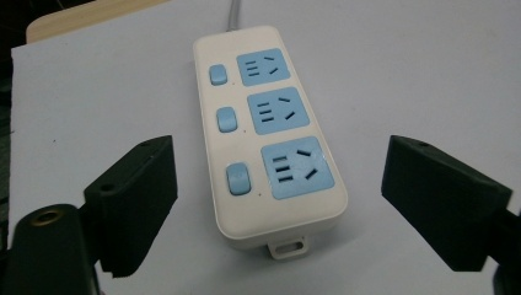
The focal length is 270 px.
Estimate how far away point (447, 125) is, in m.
0.189
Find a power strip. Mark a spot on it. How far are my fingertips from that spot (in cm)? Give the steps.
Where the fingertips would meet: at (284, 152), depth ≈ 11.2 cm
Power strip: at (267, 132), depth ≈ 16.1 cm
Forward = object depth - fingertip depth = 16.1 - 11.2 = 4.9 cm
Right of the fingertips ≈ -0.6 cm
Down from the fingertips ≈ -1.1 cm
Straight-line distance = sqrt(forward^2 + right^2 + down^2) = sqrt(4.9^2 + (-0.6)^2 + (-1.1)^2) = 5.1 cm
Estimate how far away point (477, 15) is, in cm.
24.9
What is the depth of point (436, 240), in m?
0.080
